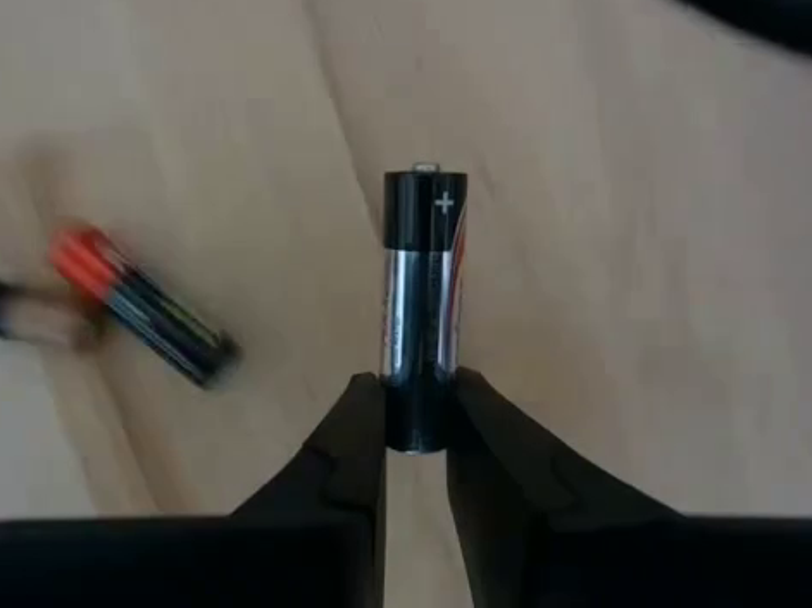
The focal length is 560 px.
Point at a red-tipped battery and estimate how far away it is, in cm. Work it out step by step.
Pixel: (90, 262)
Edges: (59, 234), (220, 369)
Size in pixels = sqrt((220 - 59)**2 + (369 - 234)**2) = 210 px
Actual size ~ 4.9 cm
Distance = focal length * actual size / size in pixels = 560 * 4.9 / 210 = 13.1 cm
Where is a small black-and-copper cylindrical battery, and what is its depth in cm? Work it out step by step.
Pixel: (423, 192)
Edges: (415, 452), (426, 165)
Size in pixels = sqrt((426 - 415)**2 + (452 - 165)**2) = 287 px
Actual size ~ 4.9 cm
Distance = focal length * actual size / size in pixels = 560 * 4.9 / 287 = 9.6 cm
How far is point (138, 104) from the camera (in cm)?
14.0
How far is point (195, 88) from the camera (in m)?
0.140
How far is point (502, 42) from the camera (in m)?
0.141
